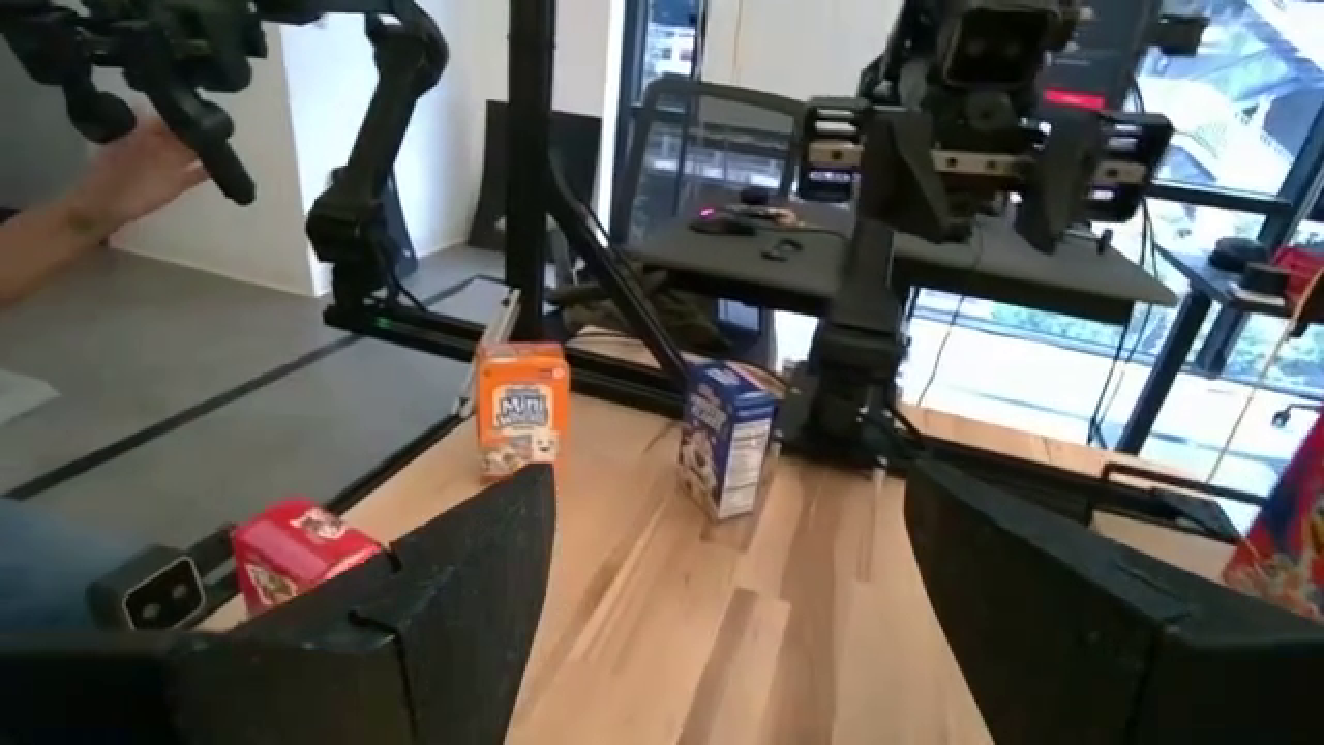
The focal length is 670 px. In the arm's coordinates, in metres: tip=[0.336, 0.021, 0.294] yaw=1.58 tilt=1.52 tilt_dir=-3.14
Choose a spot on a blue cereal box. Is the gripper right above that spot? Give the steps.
Blue cereal box: at (729, 402)
Going straight down, the gripper lands: below the image
Error right in the image ≈ 0.056 m
Error up in the image ≈ 0.400 m
Image right, in the arm's axes = (cos(yaw), sin(yaw)) = (cos(1.58), sin(1.58)) = (-0.009, 1.000)
Image up, in the arm's axes = (-sin(yaw), cos(yaw)) = (-1.000, -0.009)
Move = error right × image right + error up × image up = 0.056 × (-0.009, 1.000) + 0.400 × (-1.000, -0.009) = (-0.401, 0.052) m
New position = tip + move = (0.336, 0.021) + (-0.401, 0.052) = (-0.065, 0.073) m
Distance to move = √((-0.401)² + 0.052²) = 0.404 m
Lined up (within 0.02 m)? 0.404 ≥ 0.02, so no
